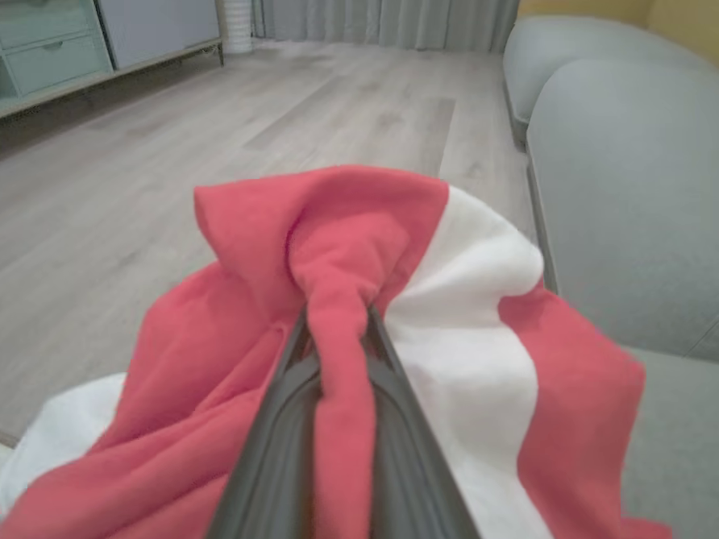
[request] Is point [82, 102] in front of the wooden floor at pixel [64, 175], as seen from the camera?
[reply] no
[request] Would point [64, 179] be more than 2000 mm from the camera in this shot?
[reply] no
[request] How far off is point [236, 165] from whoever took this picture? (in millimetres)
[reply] ~1324 mm
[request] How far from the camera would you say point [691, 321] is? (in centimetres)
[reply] ~39.5 cm
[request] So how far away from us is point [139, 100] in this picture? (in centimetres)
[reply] ~187.3 cm
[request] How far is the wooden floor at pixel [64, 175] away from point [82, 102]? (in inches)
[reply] ~33.9 in
